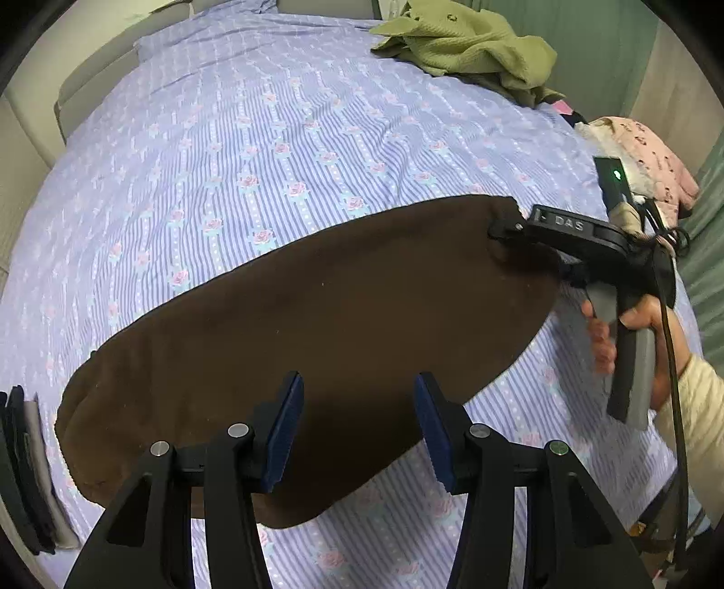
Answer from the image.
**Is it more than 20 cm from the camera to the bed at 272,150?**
Yep

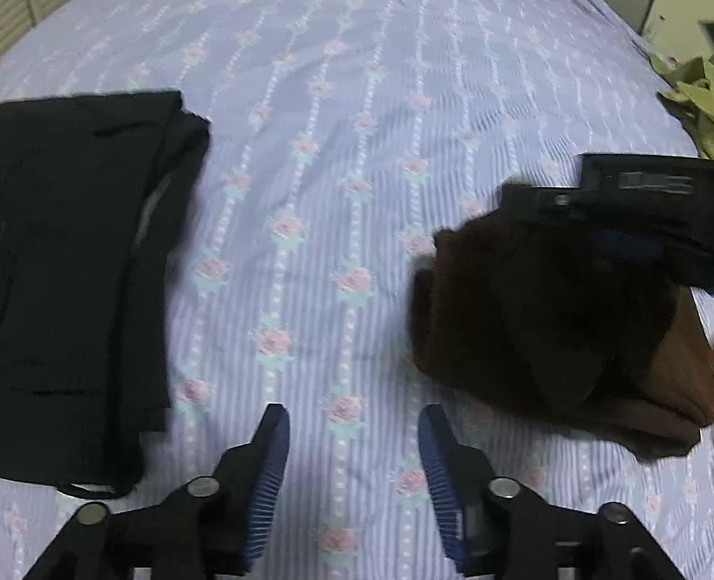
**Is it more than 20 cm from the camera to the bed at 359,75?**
Yep

